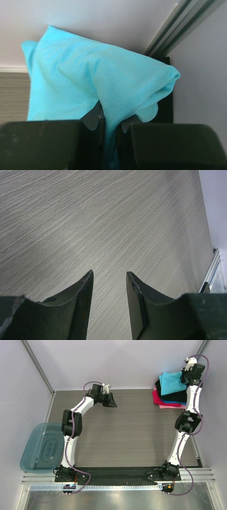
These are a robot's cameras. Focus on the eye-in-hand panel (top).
camera depth of pixel (191, 66) = 8.5 inches.
measured depth of the metal frame post located at (177, 25) = 8.7 inches.
the turquoise t-shirt located at (106, 81) depth (from camera) = 5.1 inches.
distance the turquoise t-shirt located at (106, 81) to the metal frame post located at (177, 25) = 6.7 inches.
